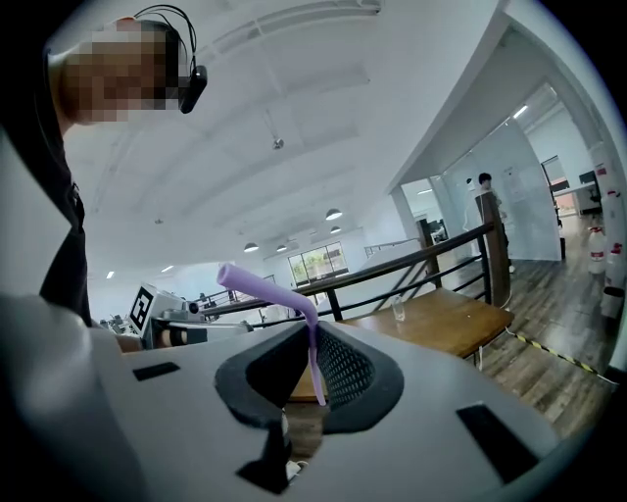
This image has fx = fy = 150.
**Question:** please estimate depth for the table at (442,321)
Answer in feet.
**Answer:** About 1.8 ft.

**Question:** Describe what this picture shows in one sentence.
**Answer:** A gripper with dark textured fingers holds up a purple bent tube in a bright indoor space, with one person close by and another in the background.

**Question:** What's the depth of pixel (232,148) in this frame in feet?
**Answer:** About 7.9 ft.

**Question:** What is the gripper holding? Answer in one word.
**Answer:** Straw

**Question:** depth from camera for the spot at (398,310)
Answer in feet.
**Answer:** About 2.4 ft.

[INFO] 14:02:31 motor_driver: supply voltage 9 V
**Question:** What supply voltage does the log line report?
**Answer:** 9 V

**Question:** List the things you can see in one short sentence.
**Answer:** There are gripper fingers, a wooden table, a dark railing, ceiling lights, a wooden floor and two people.

